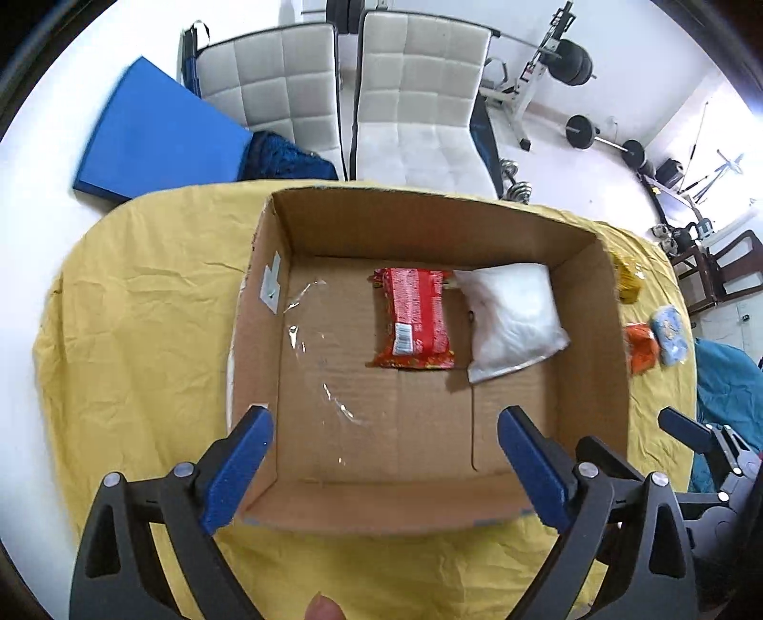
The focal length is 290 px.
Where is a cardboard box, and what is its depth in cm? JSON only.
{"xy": [375, 450], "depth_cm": 26.2}
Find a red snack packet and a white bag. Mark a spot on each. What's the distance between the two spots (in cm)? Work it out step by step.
Red snack packet: at (417, 343), depth ≈ 26.4 cm
White bag: at (518, 328), depth ≈ 24.9 cm
Difference across the image ≈ 9.4 cm
Depth difference = 26.4 − 24.9 = 1.5 cm
Straight-line distance = √(difference across the image² + depth difference²) = √(9.4² + 1.5²) = 9.5 cm
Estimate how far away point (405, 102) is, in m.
0.739
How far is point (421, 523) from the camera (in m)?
0.164
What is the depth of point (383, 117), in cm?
78.2
